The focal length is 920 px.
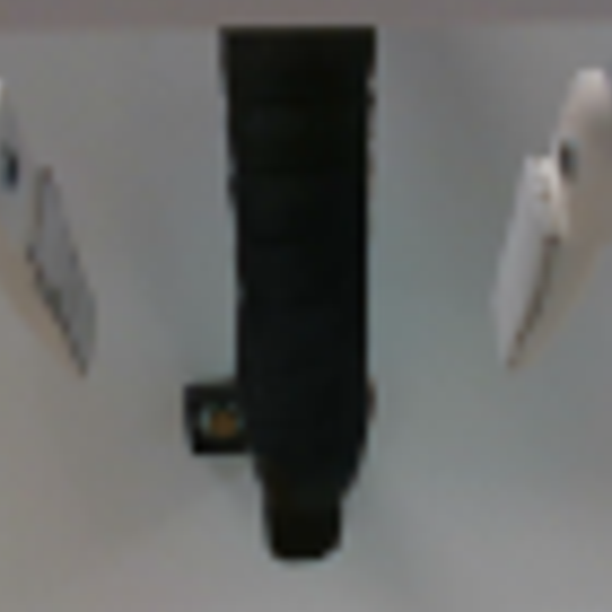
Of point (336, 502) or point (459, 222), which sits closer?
point (336, 502)

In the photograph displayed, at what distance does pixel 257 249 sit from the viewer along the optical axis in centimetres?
18.9

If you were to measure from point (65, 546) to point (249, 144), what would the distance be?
0.17 m

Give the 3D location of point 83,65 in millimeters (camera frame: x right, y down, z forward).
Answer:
(-59, -64, 247)

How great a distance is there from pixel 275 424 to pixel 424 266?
0.09m

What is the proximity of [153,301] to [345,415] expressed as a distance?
88 millimetres

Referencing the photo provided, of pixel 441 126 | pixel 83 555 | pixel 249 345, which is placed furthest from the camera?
pixel 83 555

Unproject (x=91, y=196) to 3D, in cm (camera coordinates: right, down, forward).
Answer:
(-5.9, -3.0, 25.5)

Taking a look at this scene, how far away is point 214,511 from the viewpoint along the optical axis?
294 millimetres

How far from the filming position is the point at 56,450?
0.920 ft

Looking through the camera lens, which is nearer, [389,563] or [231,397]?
[231,397]

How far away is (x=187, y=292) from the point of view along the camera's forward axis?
26.8 cm

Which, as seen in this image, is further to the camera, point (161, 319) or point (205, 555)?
point (205, 555)

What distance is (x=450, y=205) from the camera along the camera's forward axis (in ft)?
0.88

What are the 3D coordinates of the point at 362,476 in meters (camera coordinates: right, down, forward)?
(0.018, 0.055, 0.296)

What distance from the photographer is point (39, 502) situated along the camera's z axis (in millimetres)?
286

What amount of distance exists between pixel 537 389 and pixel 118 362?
0.13 m

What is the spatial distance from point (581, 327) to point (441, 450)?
0.193 ft

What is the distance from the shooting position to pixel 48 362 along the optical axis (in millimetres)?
269

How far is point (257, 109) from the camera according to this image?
0.589ft

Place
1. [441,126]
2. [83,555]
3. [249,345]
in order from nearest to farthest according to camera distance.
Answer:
[249,345], [441,126], [83,555]

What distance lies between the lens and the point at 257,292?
192mm

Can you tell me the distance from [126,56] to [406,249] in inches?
3.71
